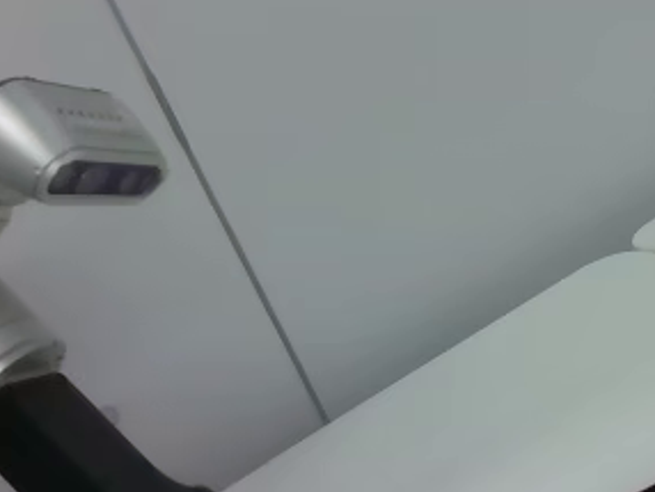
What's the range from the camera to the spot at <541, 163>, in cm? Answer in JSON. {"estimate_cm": 88.8}
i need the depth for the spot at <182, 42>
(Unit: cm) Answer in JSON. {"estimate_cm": 80.8}
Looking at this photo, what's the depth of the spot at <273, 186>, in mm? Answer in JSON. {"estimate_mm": 836}
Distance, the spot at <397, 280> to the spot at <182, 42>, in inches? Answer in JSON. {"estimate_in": 7.8}
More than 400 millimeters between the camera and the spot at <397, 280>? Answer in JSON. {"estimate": true}
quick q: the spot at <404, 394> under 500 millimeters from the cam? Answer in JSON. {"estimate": false}
